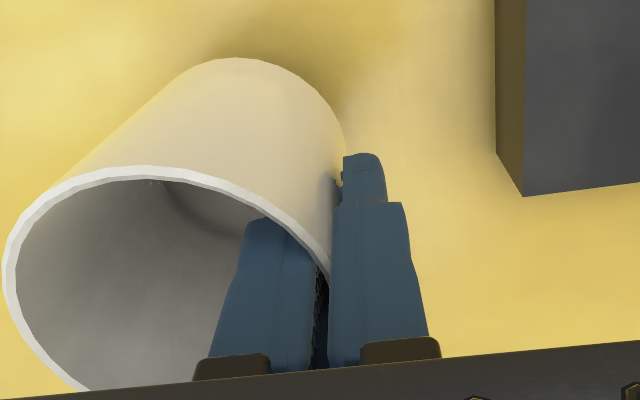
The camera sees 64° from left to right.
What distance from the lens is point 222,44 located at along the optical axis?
0.210m

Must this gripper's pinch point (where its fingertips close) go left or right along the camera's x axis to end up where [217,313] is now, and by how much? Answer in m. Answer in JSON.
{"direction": "left", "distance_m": 0.039}

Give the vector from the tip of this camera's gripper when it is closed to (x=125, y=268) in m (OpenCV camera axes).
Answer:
(-0.066, 0.022, 0.009)

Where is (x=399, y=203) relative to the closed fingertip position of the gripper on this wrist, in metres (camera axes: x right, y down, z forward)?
(0.014, 0.001, -0.036)

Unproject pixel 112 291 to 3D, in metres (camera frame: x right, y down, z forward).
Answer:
(-0.063, 0.028, 0.154)

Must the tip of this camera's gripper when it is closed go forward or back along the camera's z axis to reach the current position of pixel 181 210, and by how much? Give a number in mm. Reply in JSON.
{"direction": "forward", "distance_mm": 49}

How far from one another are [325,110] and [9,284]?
0.340 ft

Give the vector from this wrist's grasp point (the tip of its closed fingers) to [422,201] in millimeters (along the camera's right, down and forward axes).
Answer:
(44, 1, 90)

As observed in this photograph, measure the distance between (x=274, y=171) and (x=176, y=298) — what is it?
0.266ft

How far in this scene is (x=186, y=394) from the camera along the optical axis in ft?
0.221

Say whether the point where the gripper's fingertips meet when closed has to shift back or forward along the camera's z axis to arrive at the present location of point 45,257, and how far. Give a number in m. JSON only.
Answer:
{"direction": "back", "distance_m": 0.027}

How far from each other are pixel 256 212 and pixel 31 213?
10.4cm

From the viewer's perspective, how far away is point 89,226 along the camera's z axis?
14.8 centimetres

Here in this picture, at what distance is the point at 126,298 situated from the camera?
0.517 ft

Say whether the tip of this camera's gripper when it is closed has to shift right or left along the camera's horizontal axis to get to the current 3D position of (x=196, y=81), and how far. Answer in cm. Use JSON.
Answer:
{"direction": "left", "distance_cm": 4.1}

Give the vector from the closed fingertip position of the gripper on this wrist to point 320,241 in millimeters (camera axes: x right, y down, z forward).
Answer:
(-4, 9, -47)

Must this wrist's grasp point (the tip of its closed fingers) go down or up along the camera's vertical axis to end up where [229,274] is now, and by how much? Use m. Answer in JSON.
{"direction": "down", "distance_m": 0.028}

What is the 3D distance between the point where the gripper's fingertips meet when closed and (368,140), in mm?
81

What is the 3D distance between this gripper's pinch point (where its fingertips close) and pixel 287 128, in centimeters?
3.0

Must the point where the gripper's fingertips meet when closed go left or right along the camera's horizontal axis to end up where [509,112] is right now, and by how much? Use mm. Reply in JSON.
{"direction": "right", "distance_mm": 69}
